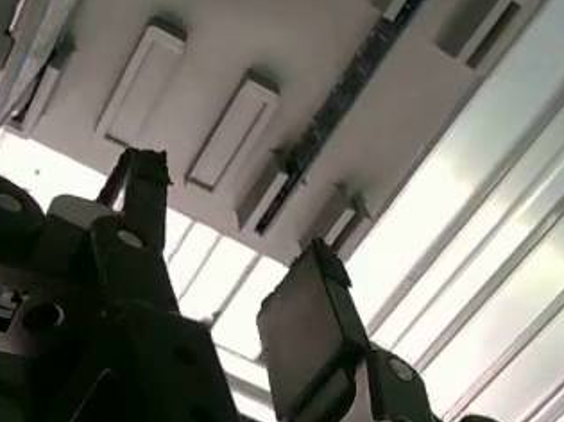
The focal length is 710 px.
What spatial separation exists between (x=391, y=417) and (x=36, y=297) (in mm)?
55

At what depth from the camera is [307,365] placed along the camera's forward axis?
0.429 feet

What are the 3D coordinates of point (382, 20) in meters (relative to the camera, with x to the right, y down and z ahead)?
(0.041, -0.079, 0.316)

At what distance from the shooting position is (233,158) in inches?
12.83

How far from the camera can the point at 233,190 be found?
34.1cm

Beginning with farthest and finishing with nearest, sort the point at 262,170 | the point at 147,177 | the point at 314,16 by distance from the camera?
1. the point at 262,170
2. the point at 314,16
3. the point at 147,177

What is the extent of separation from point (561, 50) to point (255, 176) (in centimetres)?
14.7

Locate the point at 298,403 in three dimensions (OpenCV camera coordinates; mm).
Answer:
(3, 35, 127)

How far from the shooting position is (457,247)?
15.00 inches

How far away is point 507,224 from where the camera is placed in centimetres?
37.8

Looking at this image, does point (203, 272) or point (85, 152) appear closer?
point (85, 152)

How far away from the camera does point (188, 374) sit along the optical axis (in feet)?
0.269

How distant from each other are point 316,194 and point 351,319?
0.219 metres

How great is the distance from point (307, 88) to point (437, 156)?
7.6 centimetres

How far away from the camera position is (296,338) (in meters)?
0.139

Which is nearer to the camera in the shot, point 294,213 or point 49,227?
point 49,227

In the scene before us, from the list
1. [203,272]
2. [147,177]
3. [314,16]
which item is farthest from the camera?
[203,272]

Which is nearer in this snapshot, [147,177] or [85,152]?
[147,177]

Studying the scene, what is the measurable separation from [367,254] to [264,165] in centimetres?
7.8

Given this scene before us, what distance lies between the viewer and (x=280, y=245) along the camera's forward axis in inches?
14.11

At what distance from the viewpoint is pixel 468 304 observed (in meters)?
0.397

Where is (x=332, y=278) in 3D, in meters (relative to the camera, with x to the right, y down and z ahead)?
(0.010, 0.014, 0.144)

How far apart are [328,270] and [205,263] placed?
0.228 metres
